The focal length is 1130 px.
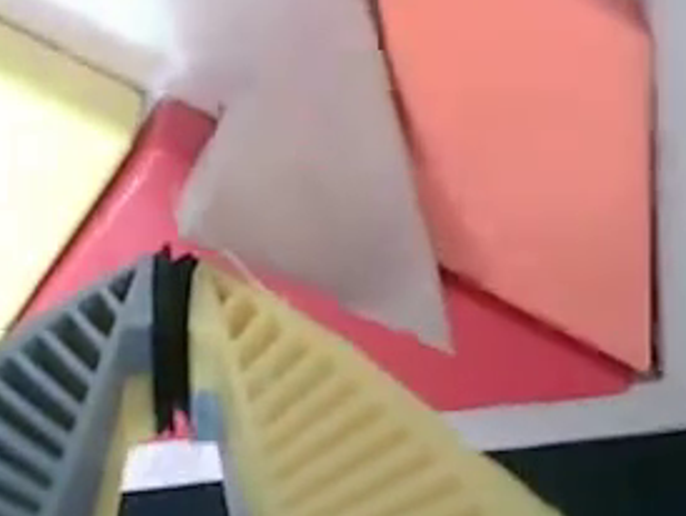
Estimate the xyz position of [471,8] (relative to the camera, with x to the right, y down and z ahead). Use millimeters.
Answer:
(14, -27, 121)

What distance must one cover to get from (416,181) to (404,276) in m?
0.01

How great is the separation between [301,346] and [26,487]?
3.1cm

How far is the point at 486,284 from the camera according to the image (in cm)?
14.8

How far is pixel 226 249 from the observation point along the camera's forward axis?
0.14 metres

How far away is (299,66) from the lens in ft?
0.42

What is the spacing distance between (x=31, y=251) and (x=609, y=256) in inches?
2.87

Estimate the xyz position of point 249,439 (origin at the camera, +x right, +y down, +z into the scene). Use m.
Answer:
(-0.008, 0.015, 0.099)

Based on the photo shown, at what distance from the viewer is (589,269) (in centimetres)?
14.6

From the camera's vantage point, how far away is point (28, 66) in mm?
126

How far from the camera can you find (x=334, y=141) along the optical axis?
5.17 inches

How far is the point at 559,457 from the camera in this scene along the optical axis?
182mm

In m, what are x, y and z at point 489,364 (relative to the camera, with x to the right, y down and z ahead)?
(0.019, 0.014, 0.156)

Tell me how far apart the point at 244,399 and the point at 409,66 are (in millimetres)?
44

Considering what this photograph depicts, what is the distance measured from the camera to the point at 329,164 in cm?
13.2

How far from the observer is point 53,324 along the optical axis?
0.11 metres

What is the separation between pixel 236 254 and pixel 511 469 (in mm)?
70
